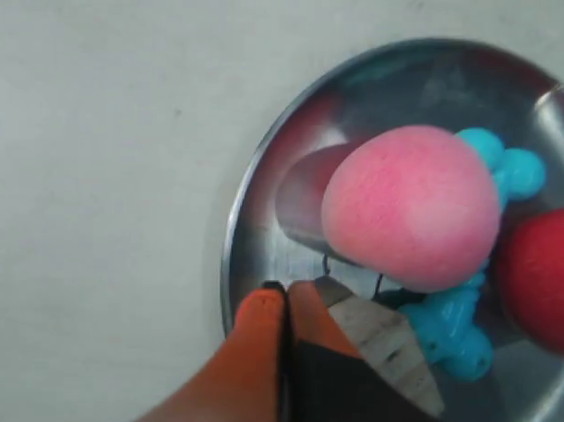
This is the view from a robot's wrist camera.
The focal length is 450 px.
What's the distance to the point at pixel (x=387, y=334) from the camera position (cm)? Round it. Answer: 20 cm
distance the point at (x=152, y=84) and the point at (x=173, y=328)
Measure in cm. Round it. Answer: 12 cm
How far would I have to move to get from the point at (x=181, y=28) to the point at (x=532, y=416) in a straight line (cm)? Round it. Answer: 29 cm
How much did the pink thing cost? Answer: Can't tell from the photo.
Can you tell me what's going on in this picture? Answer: An orange and black gripper reaches over a shiny metal dish that holds a rounded pink object, a bright blue knobbly object, a red rounded object and a greyish blocky piece, all on a pale surface.
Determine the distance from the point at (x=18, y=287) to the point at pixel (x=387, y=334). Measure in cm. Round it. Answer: 16 cm
